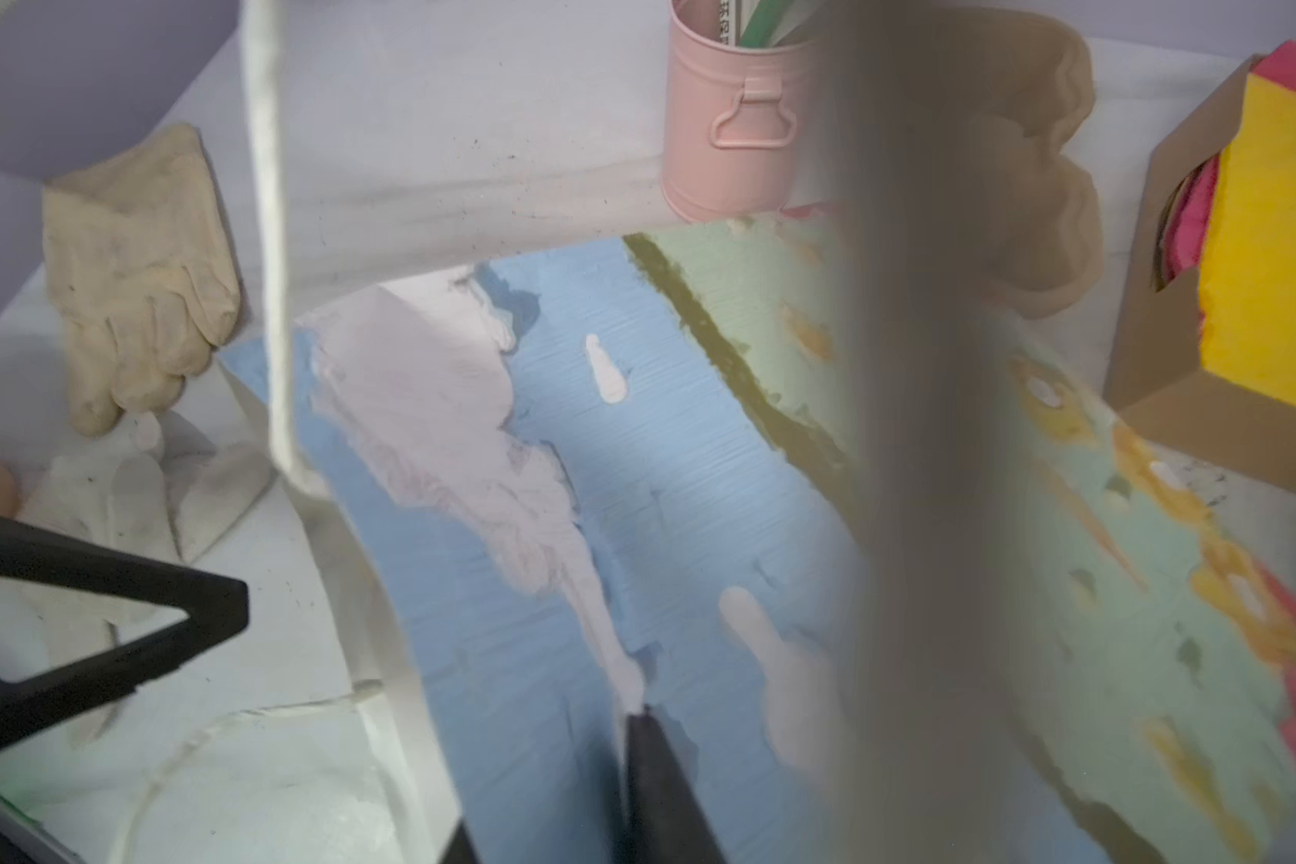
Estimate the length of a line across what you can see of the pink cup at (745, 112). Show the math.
Physical span ≈ 7.8 cm
Opposite edges: (666, 108), (805, 115)
Span in pixels = √((805 − 666)² + (115 − 108)²) = 139 px
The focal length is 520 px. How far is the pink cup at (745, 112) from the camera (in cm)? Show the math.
Distance = focal length × physical span ÷ span in pixels = 520 × 7.8 ÷ 139 = 29.2 cm
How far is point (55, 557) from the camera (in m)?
0.131
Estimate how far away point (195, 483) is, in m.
0.322
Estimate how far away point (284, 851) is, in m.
0.259
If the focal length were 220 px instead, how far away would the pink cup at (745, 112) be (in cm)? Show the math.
Distance = focal length × physical span ÷ span in pixels = 220 × 7.8 ÷ 139 = 12.3 cm
